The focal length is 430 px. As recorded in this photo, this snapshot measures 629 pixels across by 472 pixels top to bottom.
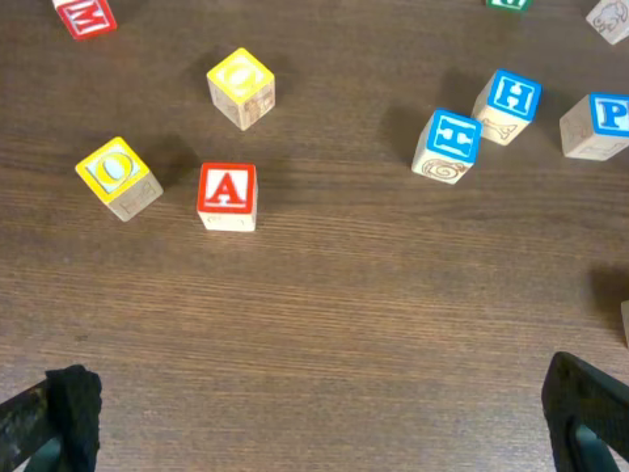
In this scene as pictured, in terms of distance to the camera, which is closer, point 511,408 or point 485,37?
point 511,408

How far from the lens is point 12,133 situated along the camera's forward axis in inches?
10.63

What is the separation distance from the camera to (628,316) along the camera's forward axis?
0.841ft

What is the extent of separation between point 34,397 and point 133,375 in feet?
0.56

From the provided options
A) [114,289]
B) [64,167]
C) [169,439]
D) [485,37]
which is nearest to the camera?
[169,439]

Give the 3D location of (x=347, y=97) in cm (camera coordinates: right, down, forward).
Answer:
(2.3, -9.6, 29.5)

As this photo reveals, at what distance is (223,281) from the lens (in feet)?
0.82

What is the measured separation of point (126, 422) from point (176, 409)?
27 mm

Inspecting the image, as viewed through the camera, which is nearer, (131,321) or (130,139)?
(131,321)

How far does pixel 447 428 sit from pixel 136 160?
0.747 feet

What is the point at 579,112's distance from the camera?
278 millimetres

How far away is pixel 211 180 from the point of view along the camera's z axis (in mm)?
235

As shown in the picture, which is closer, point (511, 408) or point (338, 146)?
point (511, 408)

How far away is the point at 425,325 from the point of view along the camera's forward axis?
0.823 feet

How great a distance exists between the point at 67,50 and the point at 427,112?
0.25 m

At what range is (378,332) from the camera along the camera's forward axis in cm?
24.8

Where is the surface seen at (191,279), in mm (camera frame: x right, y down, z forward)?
(-72, 26, 249)

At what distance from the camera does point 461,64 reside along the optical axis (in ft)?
1.02

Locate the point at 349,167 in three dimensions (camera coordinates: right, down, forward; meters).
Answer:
(0.022, -0.045, 0.279)

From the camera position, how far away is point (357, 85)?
0.30 metres

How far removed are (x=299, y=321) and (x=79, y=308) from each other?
0.13 meters

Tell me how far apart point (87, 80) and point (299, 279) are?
0.652ft

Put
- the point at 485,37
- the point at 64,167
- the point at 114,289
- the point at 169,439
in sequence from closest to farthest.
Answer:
1. the point at 169,439
2. the point at 114,289
3. the point at 64,167
4. the point at 485,37
